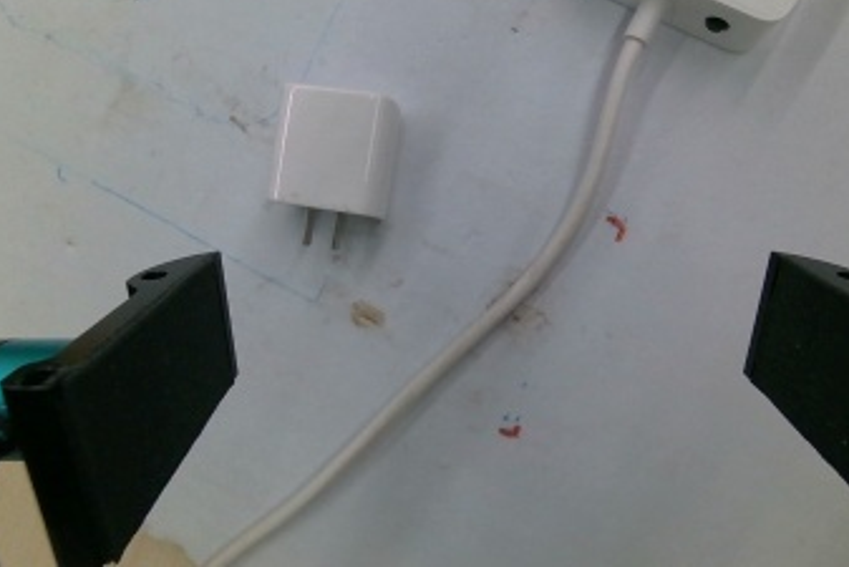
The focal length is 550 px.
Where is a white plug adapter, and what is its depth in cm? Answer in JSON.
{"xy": [338, 132], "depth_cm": 21.8}
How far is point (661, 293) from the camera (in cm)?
22.3
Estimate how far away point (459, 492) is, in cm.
23.7
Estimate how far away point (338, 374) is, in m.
0.244
